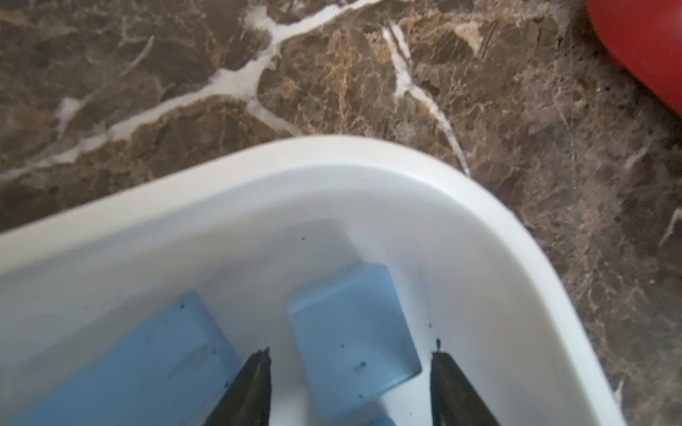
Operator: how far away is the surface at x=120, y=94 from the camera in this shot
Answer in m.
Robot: 0.12
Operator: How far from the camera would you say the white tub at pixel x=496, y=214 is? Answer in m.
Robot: 0.07
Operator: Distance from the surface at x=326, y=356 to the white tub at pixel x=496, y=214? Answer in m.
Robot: 0.06
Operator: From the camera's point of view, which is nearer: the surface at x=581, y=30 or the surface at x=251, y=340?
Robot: surface at x=251, y=340
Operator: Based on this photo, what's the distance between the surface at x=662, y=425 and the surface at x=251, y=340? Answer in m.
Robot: 0.17
